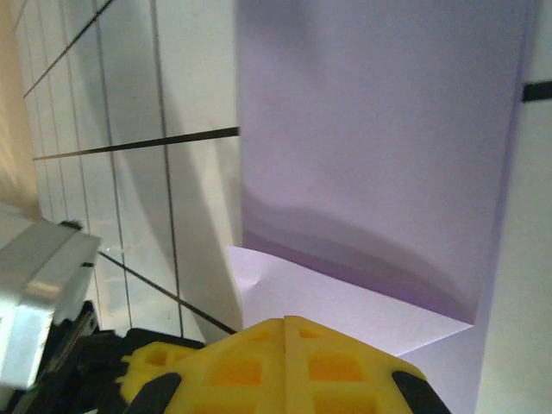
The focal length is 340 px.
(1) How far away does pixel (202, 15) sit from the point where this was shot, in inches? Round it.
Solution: I'd estimate 6 inches.
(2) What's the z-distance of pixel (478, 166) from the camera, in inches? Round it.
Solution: Around 3 inches.
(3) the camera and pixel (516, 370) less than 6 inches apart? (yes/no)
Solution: yes
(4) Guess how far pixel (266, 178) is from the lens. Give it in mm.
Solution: It's 140 millimeters away.
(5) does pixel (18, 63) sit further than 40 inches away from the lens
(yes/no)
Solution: no
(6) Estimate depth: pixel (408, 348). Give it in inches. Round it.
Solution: Maybe 4 inches.
